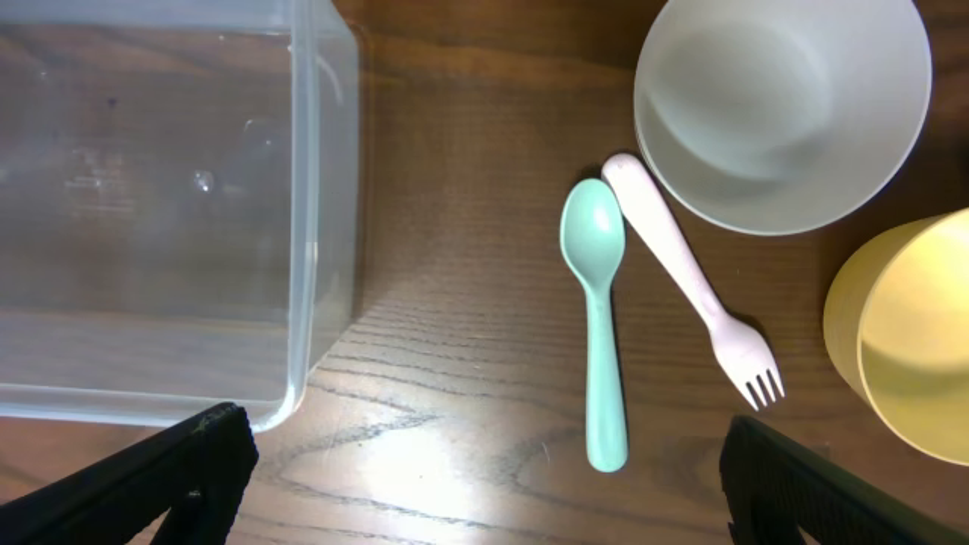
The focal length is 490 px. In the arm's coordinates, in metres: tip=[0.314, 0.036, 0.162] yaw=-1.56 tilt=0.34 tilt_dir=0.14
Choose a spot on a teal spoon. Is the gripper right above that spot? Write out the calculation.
Teal spoon: at (594, 232)
Going straight down, the gripper lands at: (495, 304)
Error right in the picture: about 0.051 m
Error up in the picture: about 0.040 m
Picture right, in the arm's axes = (cos(yaw), sin(yaw)) = (cos(-1.56), sin(-1.56)) = (0.011, -1.000)
Picture up, in the arm's axes = (-sin(yaw), cos(yaw)) = (1.000, 0.011)
Move = error right * picture right + error up * picture up = 0.051 * (0.011, -1.000) + 0.040 * (1.000, 0.011) = (0.041, -0.051) m
New position = tip + move = (0.314, 0.036) + (0.041, -0.051) = (0.355, -0.015) m
Length of the move = sqrt(0.041^2 + (-0.051)^2) = 0.065 m
Lined up (within 0.02 m)? 0.065 >= 0.02, so no
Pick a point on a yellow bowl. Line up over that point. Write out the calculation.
Yellow bowl: at (897, 305)
Going straight down, the gripper lands at: (495, 304)
Error right in the picture: about 0.209 m
Error up in the picture: about 0.005 m
Picture right, in the arm's axes = (cos(yaw), sin(yaw)) = (cos(-1.56), sin(-1.56)) = (0.011, -1.000)
Picture up, in the arm's axes = (-sin(yaw), cos(yaw)) = (1.000, 0.011)
Move = error right * picture right + error up * picture up = 0.209 * (0.011, -1.000) + 0.005 * (1.000, 0.011) = (0.007, -0.209) m
New position = tip + move = (0.314, 0.036) + (0.007, -0.209) = (0.321, -0.173) m
Length of the move = sqrt(0.007^2 + (-0.209)^2) = 0.209 m
Lined up before moving (within 0.02 m)? 0.209 >= 0.02, so no
